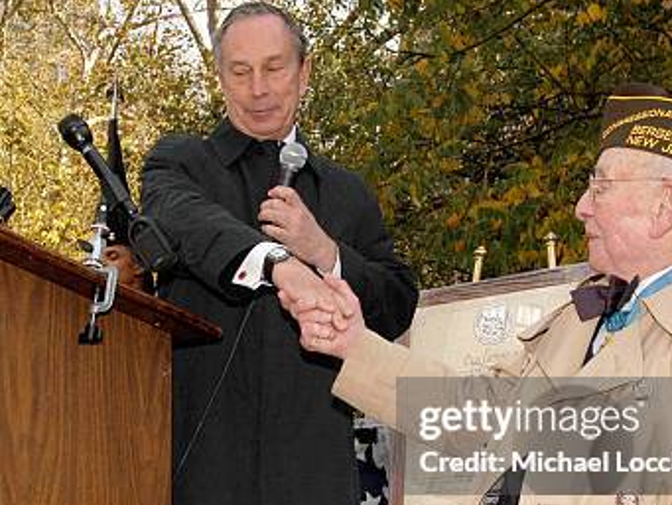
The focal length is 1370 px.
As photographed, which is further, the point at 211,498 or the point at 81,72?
the point at 81,72

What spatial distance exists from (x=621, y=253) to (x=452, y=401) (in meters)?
0.54

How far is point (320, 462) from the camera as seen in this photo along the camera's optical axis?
11.1ft

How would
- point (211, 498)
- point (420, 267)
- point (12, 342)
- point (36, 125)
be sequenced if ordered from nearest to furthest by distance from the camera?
point (12, 342) → point (211, 498) → point (420, 267) → point (36, 125)

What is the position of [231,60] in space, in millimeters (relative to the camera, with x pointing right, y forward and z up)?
(-276, 3637, 507)

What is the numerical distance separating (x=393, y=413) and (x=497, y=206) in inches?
265

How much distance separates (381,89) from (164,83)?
29.0ft

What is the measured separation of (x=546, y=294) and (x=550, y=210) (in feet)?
19.8

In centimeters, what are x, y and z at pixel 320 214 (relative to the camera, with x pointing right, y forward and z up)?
(-4, 372, 10)

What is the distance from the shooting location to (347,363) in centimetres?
315

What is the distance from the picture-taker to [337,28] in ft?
39.2

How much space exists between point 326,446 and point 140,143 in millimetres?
16861

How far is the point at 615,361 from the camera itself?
2791mm

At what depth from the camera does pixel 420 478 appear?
4173mm

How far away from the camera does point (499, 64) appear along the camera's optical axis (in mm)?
10610

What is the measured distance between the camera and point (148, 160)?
146 inches

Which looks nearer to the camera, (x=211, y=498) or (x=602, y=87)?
(x=211, y=498)

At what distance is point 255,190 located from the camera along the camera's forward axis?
12.1 feet

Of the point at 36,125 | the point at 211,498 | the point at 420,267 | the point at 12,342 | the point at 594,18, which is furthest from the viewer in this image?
the point at 36,125

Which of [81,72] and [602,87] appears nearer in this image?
[602,87]

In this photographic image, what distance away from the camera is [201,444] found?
11.0ft

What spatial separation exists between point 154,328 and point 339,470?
2.24ft

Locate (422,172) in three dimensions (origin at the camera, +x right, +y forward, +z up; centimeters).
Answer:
(63, 1006, 58)
